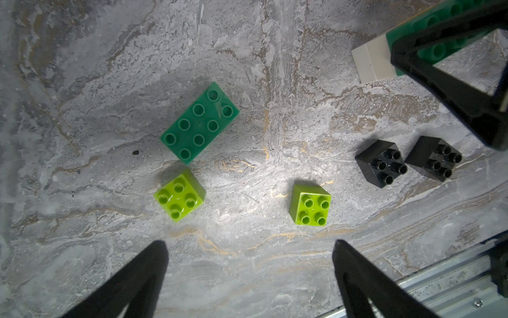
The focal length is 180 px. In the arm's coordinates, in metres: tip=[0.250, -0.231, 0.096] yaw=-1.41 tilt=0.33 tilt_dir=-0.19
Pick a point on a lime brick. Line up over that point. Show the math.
Lime brick: at (309, 204)
Spot straight below the gripper: (240, 189)
Error right in the image ≈ 0.064 m
Error up in the image ≈ -0.008 m
Image right, in the arm's axes = (cos(yaw), sin(yaw)) = (cos(-1.41), sin(-1.41)) = (0.160, -0.987)
Image up, in the arm's axes = (-sin(yaw), cos(yaw)) = (0.987, 0.160)
Move = error right · image right + error up · image up = 0.064 · (0.160, -0.987) + (-0.008) · (0.987, 0.160) = (0.002, -0.064) m
Target = tip + move = (0.250, -0.231) + (0.002, -0.064) = (0.252, -0.295) m
Distance to move = √(0.002² + (-0.064)²) = 0.064 m
Already lined up (within 0.02 m)? 0.064 ≥ 0.02, so no
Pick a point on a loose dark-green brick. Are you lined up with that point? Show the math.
Loose dark-green brick: at (200, 122)
Spot straight below the gripper: (240, 189)
Error right in the image ≈ -0.033 m
Error up in the image ≈ 0.064 m
Image right, in the arm's axes = (cos(yaw), sin(yaw)) = (cos(-1.41), sin(-1.41)) = (0.160, -0.987)
Image up, in the arm's axes = (-sin(yaw), cos(yaw)) = (0.987, 0.160)
Move = error right · image right + error up · image up = -0.033 · (0.160, -0.987) + 0.064 · (0.987, 0.160) = (0.058, 0.043) m
Target = tip + move = (0.250, -0.231) + (0.058, 0.043) = (0.308, -0.188) m
Distance to move = √(0.058² + 0.043²) = 0.072 m
Lined up (within 0.02 m)? 0.072 ≥ 0.02, so no
